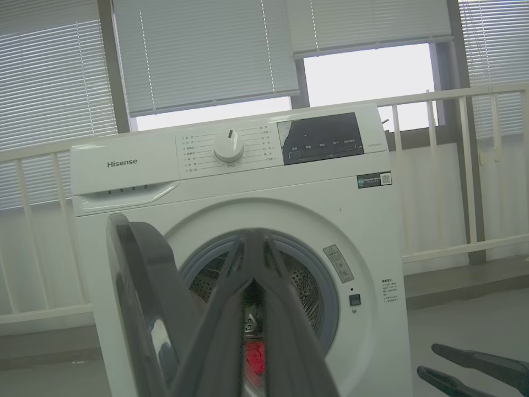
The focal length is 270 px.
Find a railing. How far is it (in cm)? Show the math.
Location: (444, 248)
Opposite edges: (488, 86), (501, 246)
Size in pixels = sqrt((501 - 488)^2 + (246 - 86)^2) = 161 px
True size ≈ 86.7 cm
Depth = focal length * true size / size in pixels = 270 * 86.7 / 161 = 145.4 cm
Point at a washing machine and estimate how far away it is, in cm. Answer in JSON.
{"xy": [283, 172], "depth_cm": 50.8}
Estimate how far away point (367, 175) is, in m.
0.51
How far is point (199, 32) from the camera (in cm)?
135.4
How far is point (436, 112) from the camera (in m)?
1.42
